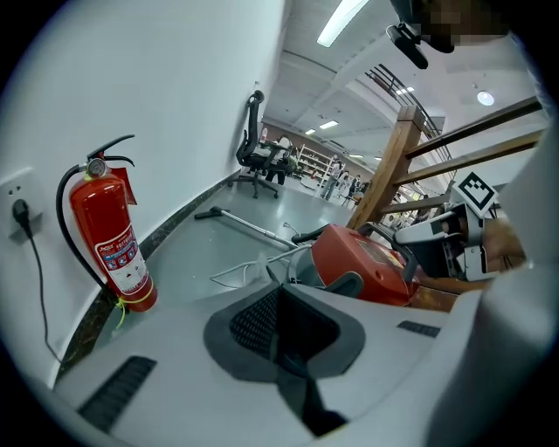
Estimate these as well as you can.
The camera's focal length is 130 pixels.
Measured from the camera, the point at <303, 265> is 9.3in away.
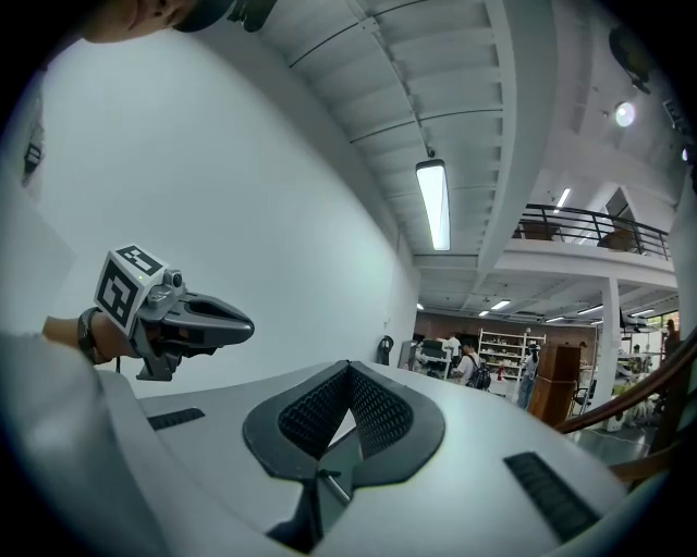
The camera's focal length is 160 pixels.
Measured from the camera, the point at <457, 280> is 139.4in away.
